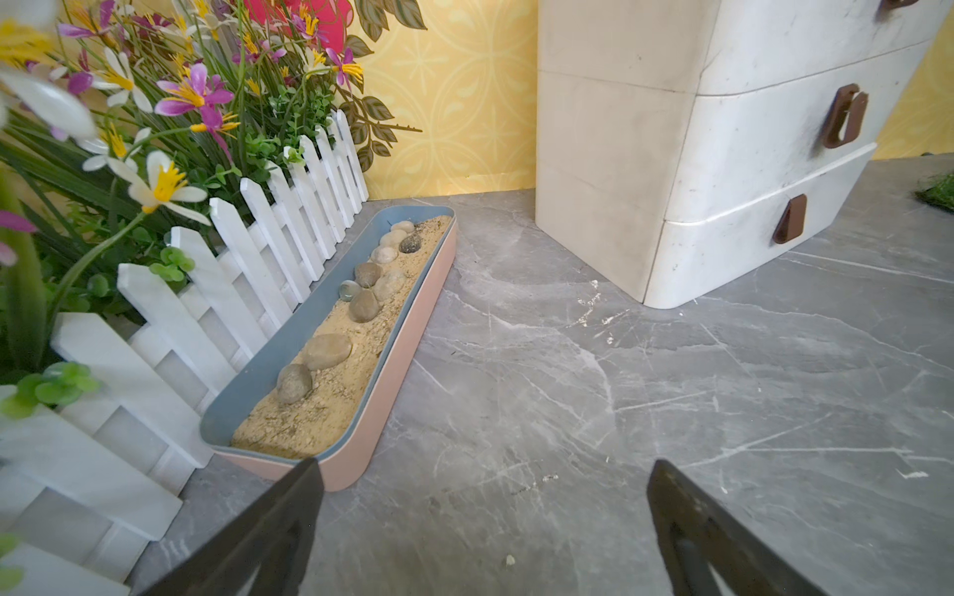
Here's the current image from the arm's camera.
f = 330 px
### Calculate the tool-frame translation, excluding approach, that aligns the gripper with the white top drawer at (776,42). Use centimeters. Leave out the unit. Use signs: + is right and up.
16.4, 11.9

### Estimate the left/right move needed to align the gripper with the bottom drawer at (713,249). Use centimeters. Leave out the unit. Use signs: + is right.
18.4

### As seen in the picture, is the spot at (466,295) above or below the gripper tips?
Above.

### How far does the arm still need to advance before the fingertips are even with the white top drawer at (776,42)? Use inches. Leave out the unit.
6.3

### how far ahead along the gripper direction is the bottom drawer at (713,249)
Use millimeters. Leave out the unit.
184

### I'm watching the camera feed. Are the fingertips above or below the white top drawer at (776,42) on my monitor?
Below.

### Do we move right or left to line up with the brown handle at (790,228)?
right

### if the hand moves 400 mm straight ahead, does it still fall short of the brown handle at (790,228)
No.

